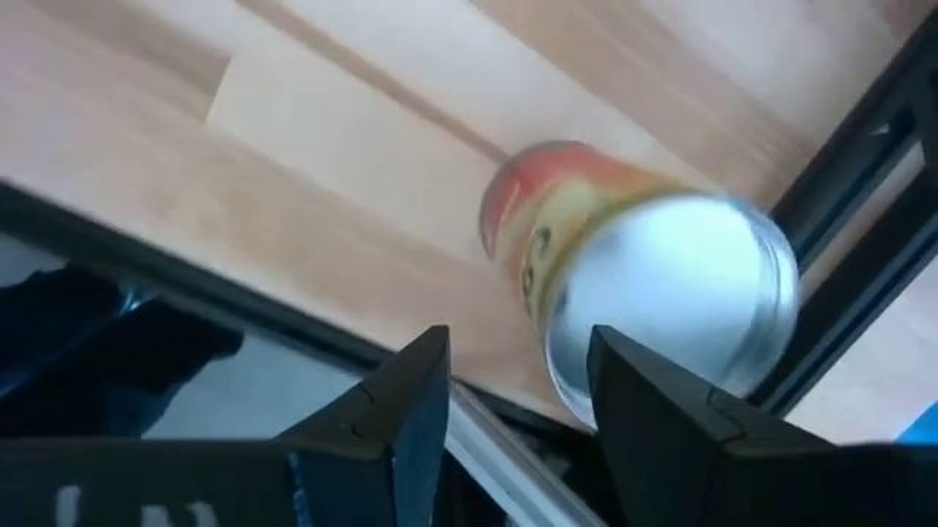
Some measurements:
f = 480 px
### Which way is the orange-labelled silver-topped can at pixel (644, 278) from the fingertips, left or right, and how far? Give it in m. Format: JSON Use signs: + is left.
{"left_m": -0.036}

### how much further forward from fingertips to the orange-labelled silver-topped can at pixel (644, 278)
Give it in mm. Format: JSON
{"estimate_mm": 25}

